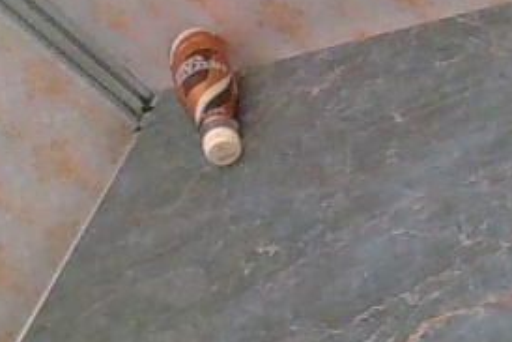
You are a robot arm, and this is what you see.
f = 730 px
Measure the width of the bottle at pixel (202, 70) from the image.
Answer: 5.2 centimetres
